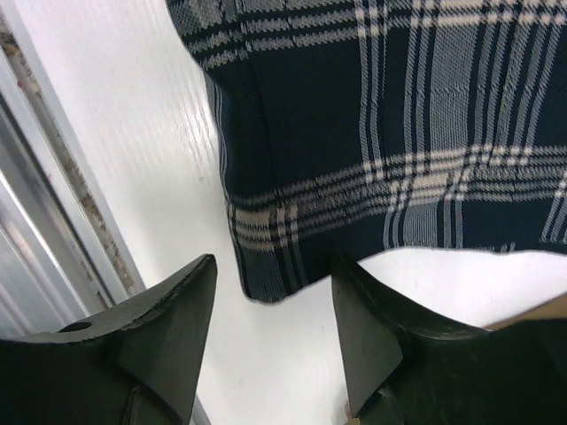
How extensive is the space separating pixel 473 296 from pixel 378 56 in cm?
13.9

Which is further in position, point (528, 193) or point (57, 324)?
point (57, 324)

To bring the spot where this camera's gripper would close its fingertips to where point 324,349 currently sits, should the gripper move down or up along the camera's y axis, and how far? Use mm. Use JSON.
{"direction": "down", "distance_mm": 63}

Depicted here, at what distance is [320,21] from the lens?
119 mm

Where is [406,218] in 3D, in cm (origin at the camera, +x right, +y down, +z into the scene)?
(5.6, 0.1, 16.3)

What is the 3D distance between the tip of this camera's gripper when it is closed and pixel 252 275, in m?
0.013

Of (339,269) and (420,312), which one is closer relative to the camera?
(420,312)

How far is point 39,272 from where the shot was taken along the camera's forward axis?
0.635 ft

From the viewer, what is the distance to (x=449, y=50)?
0.422 feet

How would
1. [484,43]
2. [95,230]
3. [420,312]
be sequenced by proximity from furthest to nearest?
[95,230]
[484,43]
[420,312]

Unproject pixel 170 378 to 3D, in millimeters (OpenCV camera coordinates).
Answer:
(-30, 42, 90)

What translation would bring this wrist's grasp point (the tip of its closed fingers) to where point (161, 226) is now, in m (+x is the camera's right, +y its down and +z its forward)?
(-0.057, -0.014, 0.026)

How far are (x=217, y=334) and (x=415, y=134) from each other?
0.157m

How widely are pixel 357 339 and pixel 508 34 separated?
121 millimetres

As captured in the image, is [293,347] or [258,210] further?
[293,347]

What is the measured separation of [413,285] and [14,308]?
23.3 centimetres

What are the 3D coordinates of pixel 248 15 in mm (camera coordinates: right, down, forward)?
(-12, -66, 115)

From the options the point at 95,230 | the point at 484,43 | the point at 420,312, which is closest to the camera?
the point at 420,312

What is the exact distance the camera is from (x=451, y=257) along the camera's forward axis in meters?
0.179

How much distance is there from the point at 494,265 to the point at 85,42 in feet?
0.698

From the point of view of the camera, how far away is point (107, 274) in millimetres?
192

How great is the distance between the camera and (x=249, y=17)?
0.377 feet

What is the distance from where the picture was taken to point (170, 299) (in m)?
0.093

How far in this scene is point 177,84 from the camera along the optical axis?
0.142 meters

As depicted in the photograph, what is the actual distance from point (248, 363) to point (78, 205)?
137 millimetres

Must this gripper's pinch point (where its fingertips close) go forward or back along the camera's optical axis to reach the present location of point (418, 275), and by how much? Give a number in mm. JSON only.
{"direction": "forward", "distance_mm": 36}

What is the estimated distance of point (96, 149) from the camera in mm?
156
